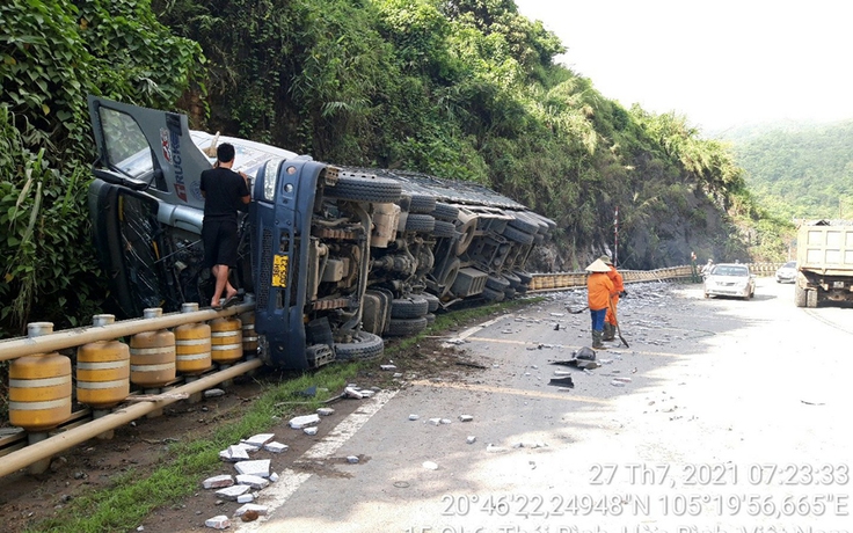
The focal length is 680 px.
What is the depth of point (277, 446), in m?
4.621
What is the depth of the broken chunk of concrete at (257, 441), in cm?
473.0
